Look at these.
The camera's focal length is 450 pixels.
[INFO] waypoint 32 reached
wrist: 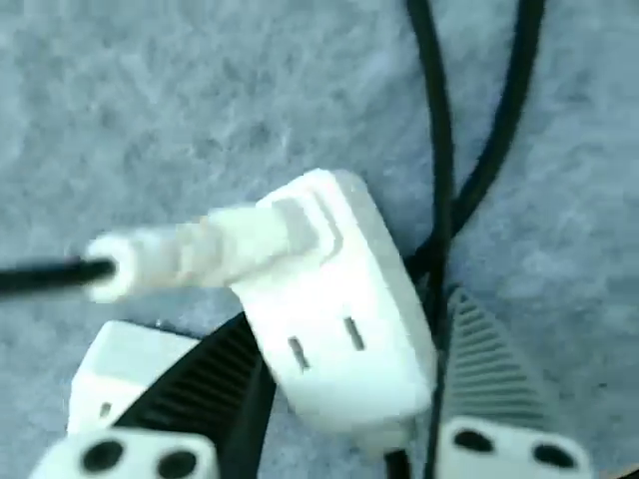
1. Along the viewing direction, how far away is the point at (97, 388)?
Around 102 mm
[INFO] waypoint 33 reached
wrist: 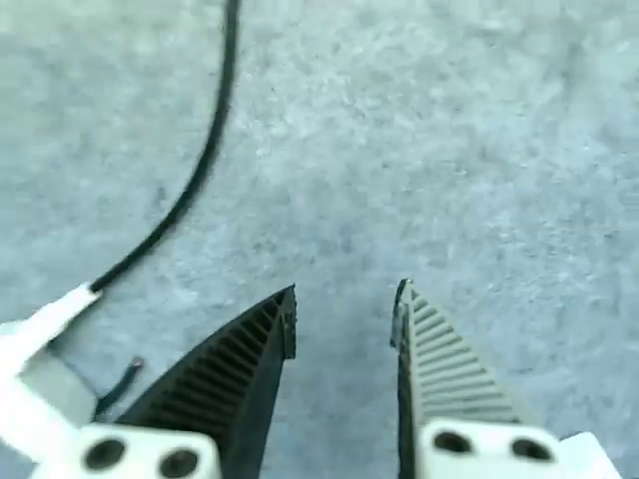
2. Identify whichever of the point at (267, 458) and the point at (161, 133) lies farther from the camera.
The point at (267, 458)
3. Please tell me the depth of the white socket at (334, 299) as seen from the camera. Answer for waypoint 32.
Around 88 mm
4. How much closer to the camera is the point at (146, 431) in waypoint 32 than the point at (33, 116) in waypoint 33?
66 mm
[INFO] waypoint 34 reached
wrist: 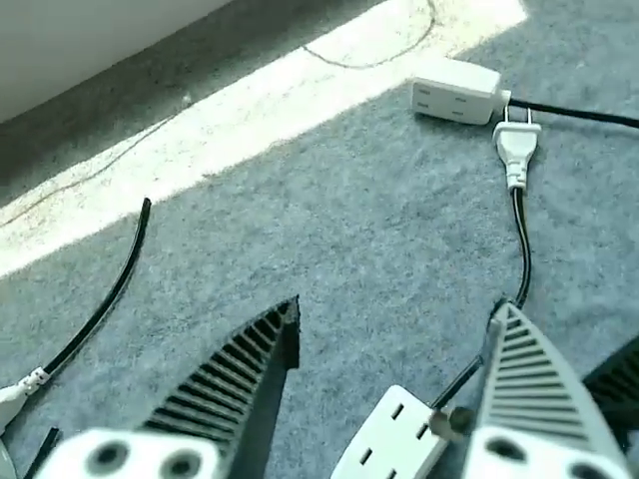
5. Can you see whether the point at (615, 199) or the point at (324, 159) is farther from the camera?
The point at (324, 159)
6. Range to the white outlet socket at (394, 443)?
Around 180 mm
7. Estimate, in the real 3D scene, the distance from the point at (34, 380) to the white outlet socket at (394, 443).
Around 202 mm
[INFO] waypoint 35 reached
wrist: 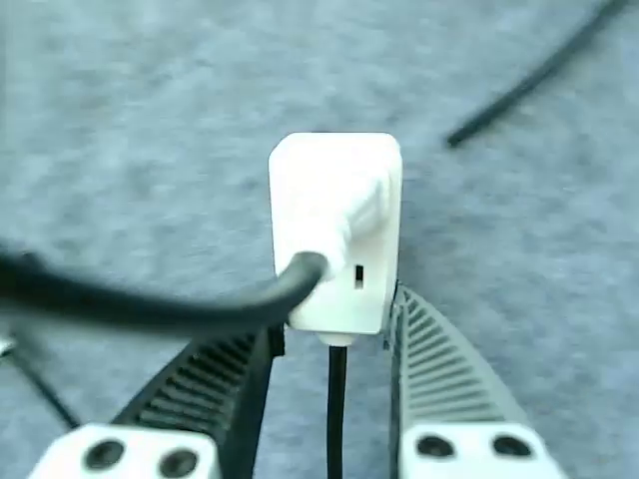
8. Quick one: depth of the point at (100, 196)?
Around 165 mm
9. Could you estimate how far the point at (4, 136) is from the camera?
Around 165 mm
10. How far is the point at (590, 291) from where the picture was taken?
Around 147 mm
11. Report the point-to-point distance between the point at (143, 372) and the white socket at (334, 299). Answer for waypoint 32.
Around 50 mm
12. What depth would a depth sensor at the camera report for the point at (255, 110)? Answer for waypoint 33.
Around 139 mm
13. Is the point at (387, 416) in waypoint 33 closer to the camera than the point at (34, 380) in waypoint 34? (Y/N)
Y
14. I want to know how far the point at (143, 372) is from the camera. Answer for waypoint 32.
Around 104 mm
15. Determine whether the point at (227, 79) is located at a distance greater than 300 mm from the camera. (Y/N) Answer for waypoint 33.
N
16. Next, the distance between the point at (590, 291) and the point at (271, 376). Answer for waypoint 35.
Around 115 mm
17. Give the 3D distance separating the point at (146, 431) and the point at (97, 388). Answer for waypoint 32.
Around 32 mm
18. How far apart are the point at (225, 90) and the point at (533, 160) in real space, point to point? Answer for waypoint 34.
Around 230 mm
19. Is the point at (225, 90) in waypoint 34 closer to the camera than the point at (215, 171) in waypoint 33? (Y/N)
N
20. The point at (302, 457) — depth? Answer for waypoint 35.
Around 180 mm
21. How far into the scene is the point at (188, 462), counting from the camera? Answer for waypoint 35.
Around 71 mm
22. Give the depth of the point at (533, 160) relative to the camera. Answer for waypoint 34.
Around 252 mm
